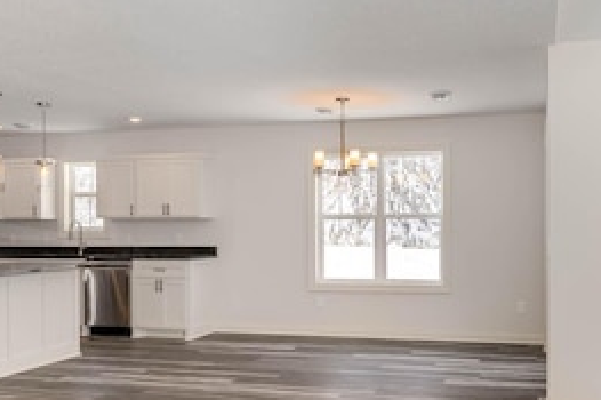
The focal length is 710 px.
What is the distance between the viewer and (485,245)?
7.67 m

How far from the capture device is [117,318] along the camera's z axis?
27.9 ft

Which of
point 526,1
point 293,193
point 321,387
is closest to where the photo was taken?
point 526,1

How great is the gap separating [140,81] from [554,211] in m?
3.43

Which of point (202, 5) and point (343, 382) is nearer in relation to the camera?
point (202, 5)

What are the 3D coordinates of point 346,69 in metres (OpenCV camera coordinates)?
(0.36, -0.98, 5.44)

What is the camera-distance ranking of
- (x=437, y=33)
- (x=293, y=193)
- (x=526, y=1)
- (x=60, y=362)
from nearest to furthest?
(x=526, y=1) → (x=437, y=33) → (x=60, y=362) → (x=293, y=193)

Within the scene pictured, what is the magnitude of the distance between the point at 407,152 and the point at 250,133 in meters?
1.93

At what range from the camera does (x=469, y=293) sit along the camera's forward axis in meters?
7.71

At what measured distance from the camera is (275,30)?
14.4 feet

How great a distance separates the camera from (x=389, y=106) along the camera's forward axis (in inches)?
280

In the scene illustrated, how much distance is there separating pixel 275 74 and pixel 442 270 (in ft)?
11.0

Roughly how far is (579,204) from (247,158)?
4876 mm

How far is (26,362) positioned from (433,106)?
454 centimetres

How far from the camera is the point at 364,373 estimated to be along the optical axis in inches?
236

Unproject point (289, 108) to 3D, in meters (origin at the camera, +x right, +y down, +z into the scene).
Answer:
(-0.09, -0.91, 7.27)

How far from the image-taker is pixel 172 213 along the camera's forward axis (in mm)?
8599

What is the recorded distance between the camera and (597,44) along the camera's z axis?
174 inches

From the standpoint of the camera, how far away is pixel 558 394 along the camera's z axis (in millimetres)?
4406

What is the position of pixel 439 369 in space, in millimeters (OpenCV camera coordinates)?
(1251, 1510, 6120)

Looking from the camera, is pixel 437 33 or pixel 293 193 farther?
pixel 293 193

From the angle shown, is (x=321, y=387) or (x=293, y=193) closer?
(x=321, y=387)

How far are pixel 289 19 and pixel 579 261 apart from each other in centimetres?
235
